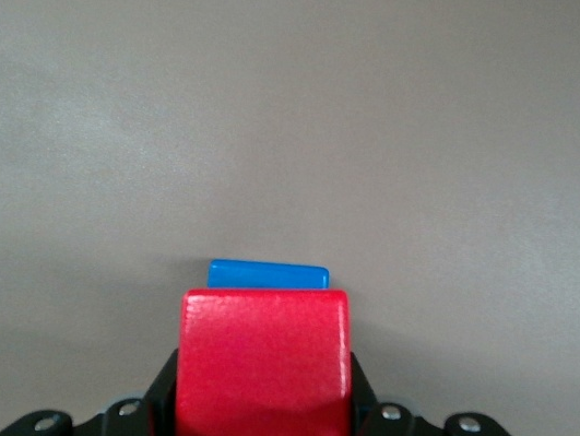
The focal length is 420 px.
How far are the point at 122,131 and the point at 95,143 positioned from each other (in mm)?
15

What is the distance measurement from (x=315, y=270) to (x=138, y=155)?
113mm

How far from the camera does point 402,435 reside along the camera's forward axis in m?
0.104

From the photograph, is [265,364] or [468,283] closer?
[265,364]

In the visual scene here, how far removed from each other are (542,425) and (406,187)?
0.146m

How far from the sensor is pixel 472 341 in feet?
0.729

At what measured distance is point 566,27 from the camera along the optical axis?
9.53 inches

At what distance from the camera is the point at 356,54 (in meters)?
0.232

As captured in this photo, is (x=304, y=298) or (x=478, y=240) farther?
(x=478, y=240)

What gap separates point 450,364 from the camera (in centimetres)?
22.0

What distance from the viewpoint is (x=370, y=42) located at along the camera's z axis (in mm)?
234

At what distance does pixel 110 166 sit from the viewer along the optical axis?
21.8 cm

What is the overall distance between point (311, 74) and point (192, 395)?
174 mm

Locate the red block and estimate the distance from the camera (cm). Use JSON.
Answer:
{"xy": [263, 372], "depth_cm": 11.8}

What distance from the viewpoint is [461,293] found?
8.82 inches

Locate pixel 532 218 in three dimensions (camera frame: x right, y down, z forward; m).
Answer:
(0.134, 0.000, 0.230)

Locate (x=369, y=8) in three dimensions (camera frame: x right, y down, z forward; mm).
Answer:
(45, -117, 235)

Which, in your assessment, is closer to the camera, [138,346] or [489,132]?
[138,346]

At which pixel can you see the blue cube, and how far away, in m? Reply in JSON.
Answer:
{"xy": [268, 274], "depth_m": 0.175}
